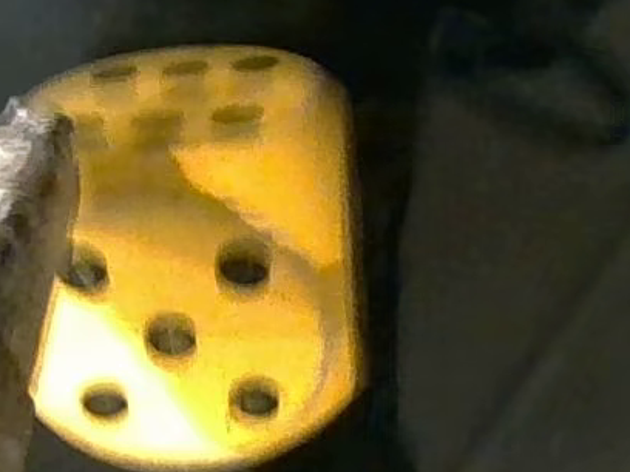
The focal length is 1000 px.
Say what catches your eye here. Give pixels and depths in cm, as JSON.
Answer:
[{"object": "yellow die", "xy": [198, 261], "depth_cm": 14.7}]

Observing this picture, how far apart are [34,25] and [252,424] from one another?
8.2cm

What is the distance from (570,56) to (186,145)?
72mm

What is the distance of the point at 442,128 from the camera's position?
183 millimetres

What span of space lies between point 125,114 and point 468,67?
0.062 meters

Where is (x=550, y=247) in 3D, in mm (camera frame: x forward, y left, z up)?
(193, -46, -2)

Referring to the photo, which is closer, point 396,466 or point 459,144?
point 459,144

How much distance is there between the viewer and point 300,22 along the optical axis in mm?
174

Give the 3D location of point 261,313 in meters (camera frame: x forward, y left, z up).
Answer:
(0.147, 0.008, -0.011)

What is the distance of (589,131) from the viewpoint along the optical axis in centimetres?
18.2

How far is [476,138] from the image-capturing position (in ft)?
0.601

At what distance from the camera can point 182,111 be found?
15.5cm

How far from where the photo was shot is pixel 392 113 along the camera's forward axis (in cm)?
18.1

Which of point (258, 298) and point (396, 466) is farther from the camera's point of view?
point (396, 466)

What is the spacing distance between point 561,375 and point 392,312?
1.50 inches

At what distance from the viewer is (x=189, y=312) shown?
5.79 inches

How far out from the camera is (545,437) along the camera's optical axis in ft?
0.700
